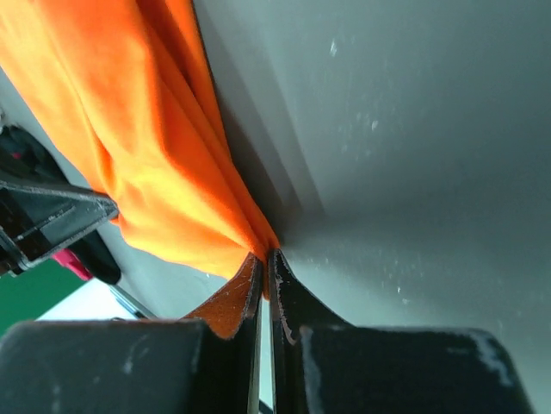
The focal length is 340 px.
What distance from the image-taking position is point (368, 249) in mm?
121

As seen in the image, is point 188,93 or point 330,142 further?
point 188,93

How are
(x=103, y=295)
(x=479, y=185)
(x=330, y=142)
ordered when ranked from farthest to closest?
(x=103, y=295)
(x=330, y=142)
(x=479, y=185)

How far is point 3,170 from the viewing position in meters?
0.263

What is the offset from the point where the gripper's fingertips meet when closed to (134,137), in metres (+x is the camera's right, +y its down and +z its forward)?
(-0.059, -0.052, 0.001)

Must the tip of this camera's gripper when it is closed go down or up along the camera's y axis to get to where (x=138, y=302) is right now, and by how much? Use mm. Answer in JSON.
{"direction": "down", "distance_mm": 150}

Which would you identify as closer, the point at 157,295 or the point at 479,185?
the point at 479,185

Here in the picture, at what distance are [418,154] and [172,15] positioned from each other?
0.316ft

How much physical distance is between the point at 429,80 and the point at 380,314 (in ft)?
0.310

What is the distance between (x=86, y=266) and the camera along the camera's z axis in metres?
0.513

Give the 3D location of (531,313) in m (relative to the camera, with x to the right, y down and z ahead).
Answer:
(0.070, 0.028, 0.091)

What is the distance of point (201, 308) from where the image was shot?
0.274 feet

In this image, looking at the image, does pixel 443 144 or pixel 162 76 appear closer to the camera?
pixel 443 144

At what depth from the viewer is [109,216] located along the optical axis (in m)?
0.271

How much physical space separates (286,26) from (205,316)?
0.265 feet

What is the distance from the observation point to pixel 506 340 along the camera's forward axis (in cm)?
10.2

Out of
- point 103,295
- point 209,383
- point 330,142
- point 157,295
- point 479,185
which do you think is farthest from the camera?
point 103,295

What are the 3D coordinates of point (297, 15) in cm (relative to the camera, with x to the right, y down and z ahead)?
(0.6, -5.3, 9.1)

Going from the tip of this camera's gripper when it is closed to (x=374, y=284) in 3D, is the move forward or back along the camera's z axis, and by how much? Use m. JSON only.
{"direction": "back", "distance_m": 0.019}

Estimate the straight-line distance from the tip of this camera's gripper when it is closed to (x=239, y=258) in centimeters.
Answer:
2.5

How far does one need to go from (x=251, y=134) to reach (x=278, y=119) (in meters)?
0.018

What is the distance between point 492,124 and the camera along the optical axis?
0.073 meters

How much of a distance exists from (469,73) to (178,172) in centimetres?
10.7

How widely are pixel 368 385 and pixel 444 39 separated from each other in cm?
7.1

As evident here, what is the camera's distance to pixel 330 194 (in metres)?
0.120

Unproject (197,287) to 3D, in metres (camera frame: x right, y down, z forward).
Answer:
(-0.069, 0.069, 0.300)

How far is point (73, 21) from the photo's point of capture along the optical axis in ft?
0.445
